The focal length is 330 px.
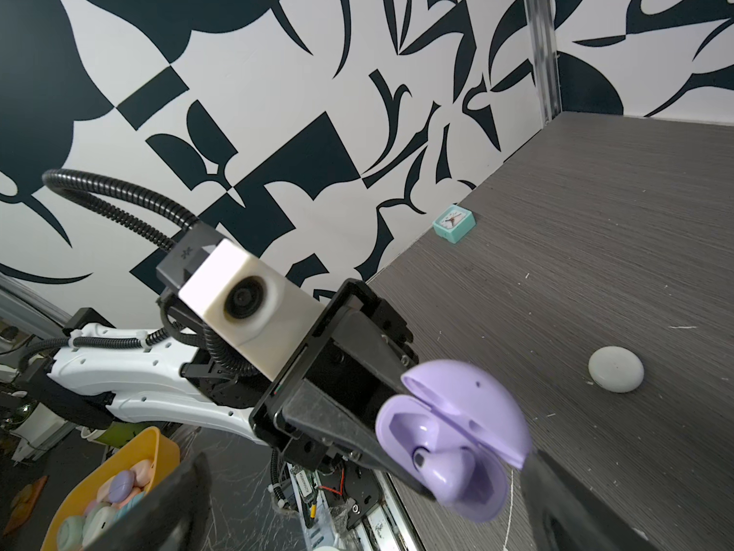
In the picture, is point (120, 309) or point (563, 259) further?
point (120, 309)

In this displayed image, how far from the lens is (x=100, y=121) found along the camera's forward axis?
46.2 cm

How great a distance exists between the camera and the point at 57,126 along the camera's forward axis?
446mm

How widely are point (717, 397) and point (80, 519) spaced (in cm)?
95.6

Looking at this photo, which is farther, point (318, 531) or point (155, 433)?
point (155, 433)

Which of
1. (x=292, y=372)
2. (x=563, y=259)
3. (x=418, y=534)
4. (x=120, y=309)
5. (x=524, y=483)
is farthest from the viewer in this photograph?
(x=120, y=309)

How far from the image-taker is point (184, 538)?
0.079 meters

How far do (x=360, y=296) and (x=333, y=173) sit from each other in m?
0.482

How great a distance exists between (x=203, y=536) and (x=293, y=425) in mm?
77

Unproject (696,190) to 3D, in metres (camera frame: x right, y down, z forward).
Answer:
(0.471, -0.113, 0.463)

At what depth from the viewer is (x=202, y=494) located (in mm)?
88

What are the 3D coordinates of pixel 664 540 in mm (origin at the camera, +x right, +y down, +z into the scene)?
(257, 213, 273)

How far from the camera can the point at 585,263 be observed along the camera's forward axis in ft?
1.558

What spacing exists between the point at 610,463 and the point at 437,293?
12.58 inches

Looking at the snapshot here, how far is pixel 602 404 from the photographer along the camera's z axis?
14.04 inches

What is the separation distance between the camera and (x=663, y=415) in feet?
1.069

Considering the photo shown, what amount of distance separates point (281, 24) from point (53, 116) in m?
0.335

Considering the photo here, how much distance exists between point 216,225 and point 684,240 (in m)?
0.705

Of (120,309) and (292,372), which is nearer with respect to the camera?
(292,372)

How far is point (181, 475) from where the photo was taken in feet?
0.266

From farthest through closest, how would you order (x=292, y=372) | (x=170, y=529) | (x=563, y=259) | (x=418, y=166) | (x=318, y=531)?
1. (x=418, y=166)
2. (x=563, y=259)
3. (x=318, y=531)
4. (x=292, y=372)
5. (x=170, y=529)

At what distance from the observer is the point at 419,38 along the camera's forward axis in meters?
0.607

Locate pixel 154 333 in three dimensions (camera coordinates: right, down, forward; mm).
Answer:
(-218, 56, 335)
